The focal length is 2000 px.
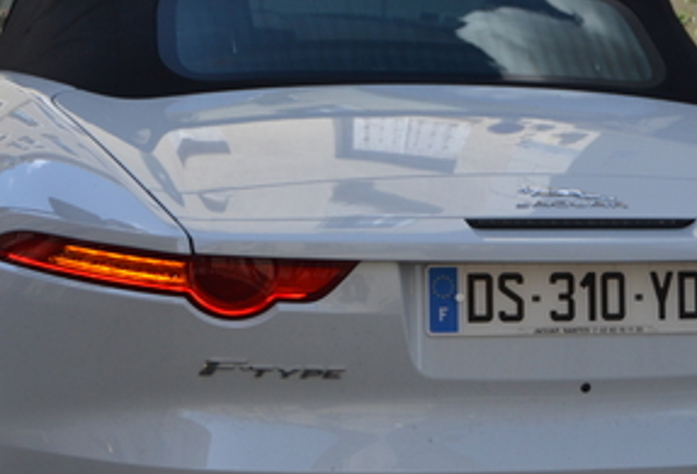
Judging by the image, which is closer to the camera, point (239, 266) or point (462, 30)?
point (239, 266)

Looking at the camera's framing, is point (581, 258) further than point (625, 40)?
No

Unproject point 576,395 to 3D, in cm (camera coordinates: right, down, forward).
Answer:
(37, 25, 321)

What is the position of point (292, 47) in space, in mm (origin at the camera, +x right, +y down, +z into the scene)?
(-112, -379, 3998)

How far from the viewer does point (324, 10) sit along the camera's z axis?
4138 millimetres

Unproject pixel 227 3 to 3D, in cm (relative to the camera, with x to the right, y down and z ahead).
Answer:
(-25, -48, 410)

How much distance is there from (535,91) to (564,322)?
88 centimetres

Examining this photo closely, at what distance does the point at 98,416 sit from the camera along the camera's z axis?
3.17 metres

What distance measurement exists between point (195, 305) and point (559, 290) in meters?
0.58

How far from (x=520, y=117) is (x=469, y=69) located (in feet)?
1.28

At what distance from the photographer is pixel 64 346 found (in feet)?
10.4

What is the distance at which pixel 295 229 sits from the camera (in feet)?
10.2

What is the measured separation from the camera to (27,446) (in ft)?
10.6

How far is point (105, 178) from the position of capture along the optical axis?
3.30 meters

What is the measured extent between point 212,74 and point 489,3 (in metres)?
0.72

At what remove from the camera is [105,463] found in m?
3.14

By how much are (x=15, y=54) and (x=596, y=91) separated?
119 centimetres

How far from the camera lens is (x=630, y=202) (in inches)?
129

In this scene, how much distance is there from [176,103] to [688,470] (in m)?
1.19

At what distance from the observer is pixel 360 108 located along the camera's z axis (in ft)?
12.0

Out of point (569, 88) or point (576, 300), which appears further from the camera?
point (569, 88)
